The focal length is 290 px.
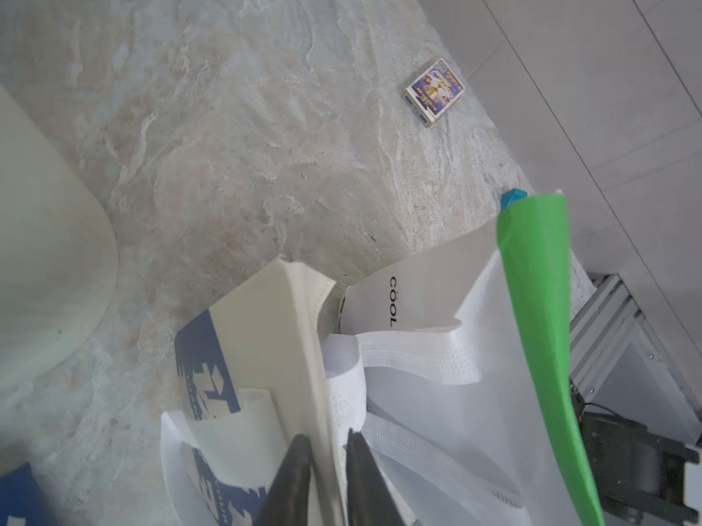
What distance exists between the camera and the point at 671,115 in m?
0.403

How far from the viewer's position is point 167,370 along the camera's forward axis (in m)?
0.280

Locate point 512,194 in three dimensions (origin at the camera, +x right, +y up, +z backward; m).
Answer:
(0.244, 0.097, -0.475)

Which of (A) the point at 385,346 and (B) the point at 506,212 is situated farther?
(A) the point at 385,346

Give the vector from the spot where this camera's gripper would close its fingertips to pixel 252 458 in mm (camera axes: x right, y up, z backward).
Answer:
(-33, -21, -23)

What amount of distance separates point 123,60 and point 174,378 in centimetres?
33.3

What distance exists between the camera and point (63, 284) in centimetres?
17.9

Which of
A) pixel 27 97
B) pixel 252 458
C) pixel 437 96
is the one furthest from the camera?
pixel 437 96

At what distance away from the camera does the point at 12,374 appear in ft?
0.710

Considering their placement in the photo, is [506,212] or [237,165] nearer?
[506,212]

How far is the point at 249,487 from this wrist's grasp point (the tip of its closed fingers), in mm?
63

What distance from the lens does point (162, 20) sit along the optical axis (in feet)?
1.124

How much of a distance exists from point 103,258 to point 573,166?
0.641 m

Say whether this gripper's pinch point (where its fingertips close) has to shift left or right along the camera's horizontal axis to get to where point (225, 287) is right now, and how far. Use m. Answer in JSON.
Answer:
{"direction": "left", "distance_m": 0.133}

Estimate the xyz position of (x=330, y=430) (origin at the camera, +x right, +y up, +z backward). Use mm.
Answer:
(-6, -46, -84)

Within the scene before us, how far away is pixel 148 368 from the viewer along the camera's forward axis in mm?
275

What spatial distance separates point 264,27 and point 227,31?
0.049 m

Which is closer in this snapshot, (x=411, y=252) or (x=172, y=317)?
(x=172, y=317)

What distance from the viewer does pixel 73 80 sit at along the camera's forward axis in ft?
0.972

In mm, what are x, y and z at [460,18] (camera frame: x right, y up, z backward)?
(175, 373, -512)

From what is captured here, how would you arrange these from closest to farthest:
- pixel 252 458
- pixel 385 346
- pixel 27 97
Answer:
pixel 252 458 → pixel 385 346 → pixel 27 97

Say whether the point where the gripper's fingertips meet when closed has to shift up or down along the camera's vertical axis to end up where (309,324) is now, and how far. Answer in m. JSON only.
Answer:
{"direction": "up", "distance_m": 0.036}

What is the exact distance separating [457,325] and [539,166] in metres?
0.521

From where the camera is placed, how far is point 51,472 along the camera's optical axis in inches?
9.19

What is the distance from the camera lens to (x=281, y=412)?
99mm

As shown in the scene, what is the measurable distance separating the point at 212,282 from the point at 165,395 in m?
0.114

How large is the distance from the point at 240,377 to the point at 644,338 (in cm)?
68.7
